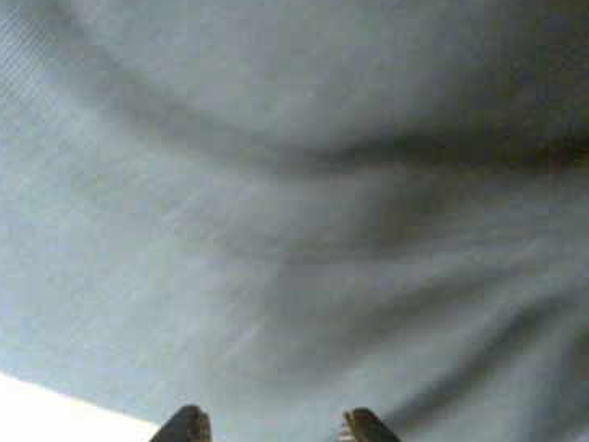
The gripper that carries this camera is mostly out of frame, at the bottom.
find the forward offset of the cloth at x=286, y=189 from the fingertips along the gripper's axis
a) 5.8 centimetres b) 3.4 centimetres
a
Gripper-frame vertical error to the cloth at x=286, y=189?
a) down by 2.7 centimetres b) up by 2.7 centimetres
b
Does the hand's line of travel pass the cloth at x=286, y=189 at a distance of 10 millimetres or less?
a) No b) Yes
a
